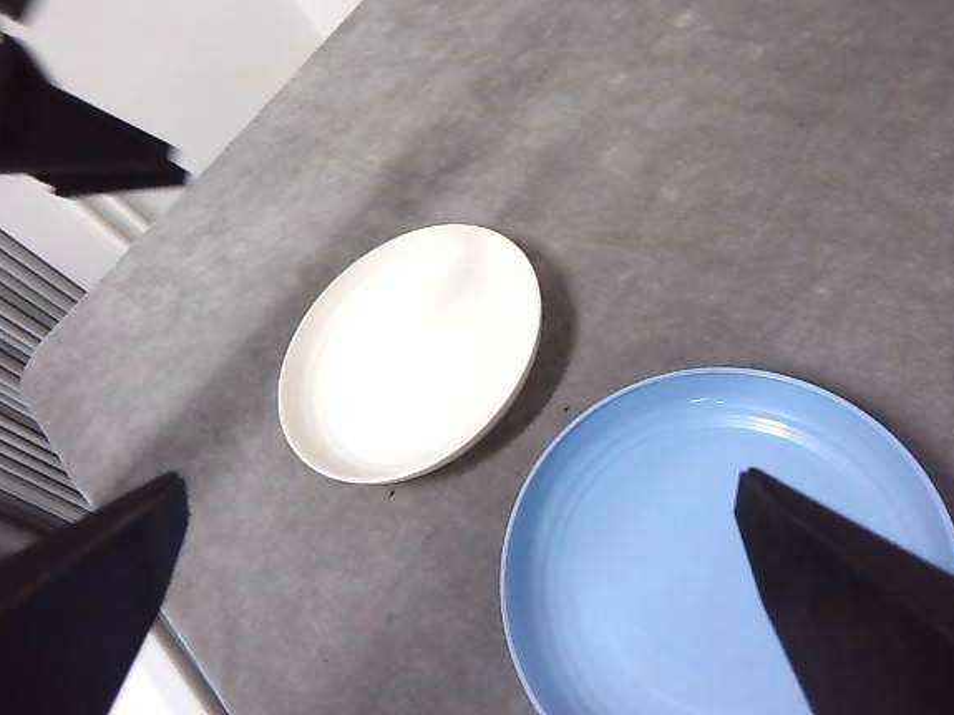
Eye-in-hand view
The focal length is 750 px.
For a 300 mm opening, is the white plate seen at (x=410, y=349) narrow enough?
Yep
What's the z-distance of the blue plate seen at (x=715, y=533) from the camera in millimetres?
~360 mm
